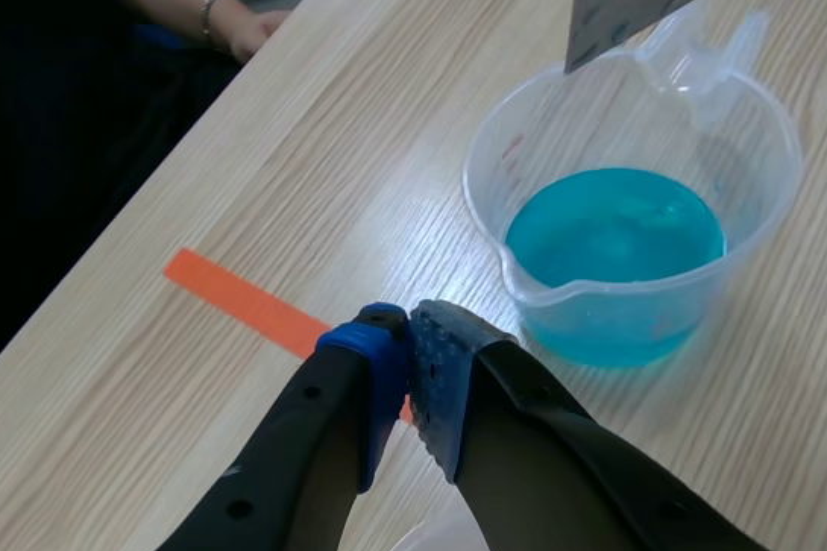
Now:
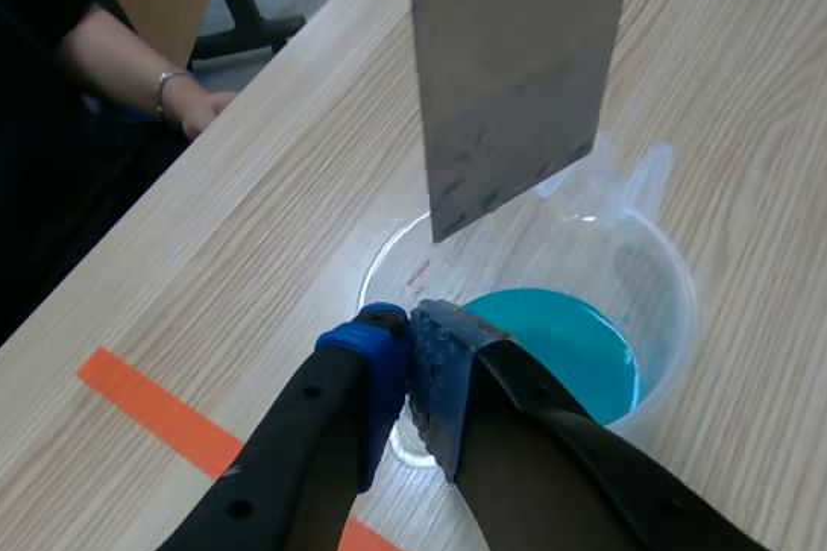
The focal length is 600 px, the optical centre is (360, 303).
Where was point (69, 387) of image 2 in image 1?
[157, 284]
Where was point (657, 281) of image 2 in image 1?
[755, 138]
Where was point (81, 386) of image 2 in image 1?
[168, 283]
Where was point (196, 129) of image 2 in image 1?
[248, 49]
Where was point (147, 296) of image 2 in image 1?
[224, 200]
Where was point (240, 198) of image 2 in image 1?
[308, 104]
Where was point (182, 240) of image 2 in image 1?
[254, 146]
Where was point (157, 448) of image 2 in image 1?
[246, 335]
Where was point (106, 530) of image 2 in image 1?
[206, 408]
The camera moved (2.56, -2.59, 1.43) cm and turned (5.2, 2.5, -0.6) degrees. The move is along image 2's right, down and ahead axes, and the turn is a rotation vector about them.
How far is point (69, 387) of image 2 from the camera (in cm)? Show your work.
Same point in image 1: (157, 284)
Lens distortion: small
With the camera's turn undone = (157, 284) rotated by (-5.2, -2.5, 0.6) degrees = (127, 336)
Disparity in x = 127 − 69 = 58 px
Pixels from centre = 127 − 360 = -233 px
Depth = (focal length × move right − pixels from centre × move ahead) / disparity = (600 × 2.56 − (-233) × 1.43) / 58 = (1536 − (-333.19)) / 58 = 1869.19 / 58 = 32.2 cm
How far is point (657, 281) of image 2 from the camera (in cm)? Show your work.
Same point in image 1: (755, 138)
Lens distortion: small
With the camera's turn undone = (755, 138) rotated by (-5.2, -2.5, 0.6) degrees = (713, 203)
Disparity in y = 203 − 281 = -78 px
Pixels from centre = 203 − 303 = -100 px
Depth = (focal length × move down − pixels from centre × move ahead) / disparity = (600 × (-2.59) − (-100) × 1.43) / (-78) = (-1554 − (-143)) / (-78) = -1411 / (-78) = 18.1 cm
